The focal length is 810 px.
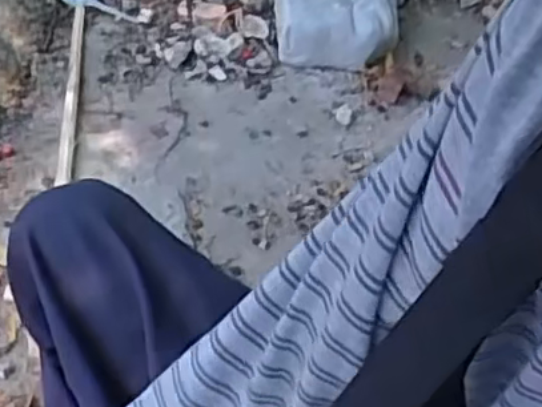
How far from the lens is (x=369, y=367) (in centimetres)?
38.5

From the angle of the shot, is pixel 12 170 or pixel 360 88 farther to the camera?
pixel 360 88

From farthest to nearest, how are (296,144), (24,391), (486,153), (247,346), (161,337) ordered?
1. (296,144)
2. (24,391)
3. (161,337)
4. (247,346)
5. (486,153)

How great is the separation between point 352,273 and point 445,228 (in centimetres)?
6.6

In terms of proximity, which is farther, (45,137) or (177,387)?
(45,137)

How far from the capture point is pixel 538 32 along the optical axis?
323mm

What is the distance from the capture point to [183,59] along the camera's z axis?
4.941 feet

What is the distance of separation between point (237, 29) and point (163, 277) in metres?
1.007

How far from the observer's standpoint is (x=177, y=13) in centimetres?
158.1

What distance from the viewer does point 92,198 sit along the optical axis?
2.186ft

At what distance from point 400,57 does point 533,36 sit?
1343 mm

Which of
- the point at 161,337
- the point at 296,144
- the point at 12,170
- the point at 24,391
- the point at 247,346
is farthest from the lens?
the point at 296,144

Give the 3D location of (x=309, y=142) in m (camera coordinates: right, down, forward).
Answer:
(0.068, -0.107, 1.442)

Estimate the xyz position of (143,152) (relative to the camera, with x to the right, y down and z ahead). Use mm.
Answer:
(-212, -85, 1342)

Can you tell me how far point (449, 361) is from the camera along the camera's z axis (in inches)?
14.08

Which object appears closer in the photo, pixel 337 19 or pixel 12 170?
pixel 12 170

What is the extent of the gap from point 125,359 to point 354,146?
89.0 cm

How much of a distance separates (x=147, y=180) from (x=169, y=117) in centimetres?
15.1

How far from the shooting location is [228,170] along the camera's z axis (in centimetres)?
136.7

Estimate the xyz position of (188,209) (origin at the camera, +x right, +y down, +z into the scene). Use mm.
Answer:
(-131, 10, 1283)

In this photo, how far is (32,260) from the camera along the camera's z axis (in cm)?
63.1

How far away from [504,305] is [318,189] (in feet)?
3.371

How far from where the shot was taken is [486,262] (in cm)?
34.7
